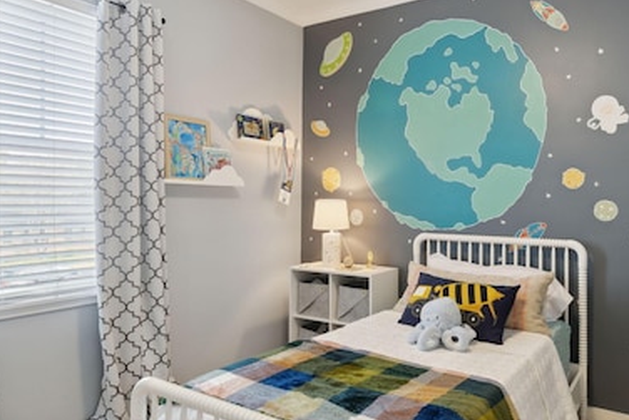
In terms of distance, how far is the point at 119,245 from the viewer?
2.67m

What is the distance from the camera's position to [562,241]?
8.21 ft

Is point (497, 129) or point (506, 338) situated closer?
point (506, 338)

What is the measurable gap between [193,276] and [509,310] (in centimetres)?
196

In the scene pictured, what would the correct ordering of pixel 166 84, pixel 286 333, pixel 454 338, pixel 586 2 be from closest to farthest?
1. pixel 454 338
2. pixel 586 2
3. pixel 166 84
4. pixel 286 333

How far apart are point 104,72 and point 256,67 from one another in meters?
1.15

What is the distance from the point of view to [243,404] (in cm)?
156

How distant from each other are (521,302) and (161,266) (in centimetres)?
198

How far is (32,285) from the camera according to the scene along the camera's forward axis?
8.26 feet

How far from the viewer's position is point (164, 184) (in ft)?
9.61

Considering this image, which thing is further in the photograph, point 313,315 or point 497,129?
point 313,315

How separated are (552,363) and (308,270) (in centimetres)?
178

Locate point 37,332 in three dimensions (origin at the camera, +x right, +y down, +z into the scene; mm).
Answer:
(-1306, 596, 2518)

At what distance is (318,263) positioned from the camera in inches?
142

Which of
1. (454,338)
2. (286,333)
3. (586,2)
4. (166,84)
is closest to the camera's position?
(454,338)

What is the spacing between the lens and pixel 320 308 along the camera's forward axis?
3338 millimetres

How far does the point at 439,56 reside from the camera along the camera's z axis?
309 cm

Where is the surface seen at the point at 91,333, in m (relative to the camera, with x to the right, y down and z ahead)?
(-1.14, 0.66, 2.69)

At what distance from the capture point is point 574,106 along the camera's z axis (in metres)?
2.54

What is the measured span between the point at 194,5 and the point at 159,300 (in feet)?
6.02

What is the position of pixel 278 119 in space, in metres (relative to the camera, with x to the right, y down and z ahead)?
(-0.24, -0.69, 3.69)

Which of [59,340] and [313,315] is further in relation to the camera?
[313,315]

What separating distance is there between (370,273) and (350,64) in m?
1.62
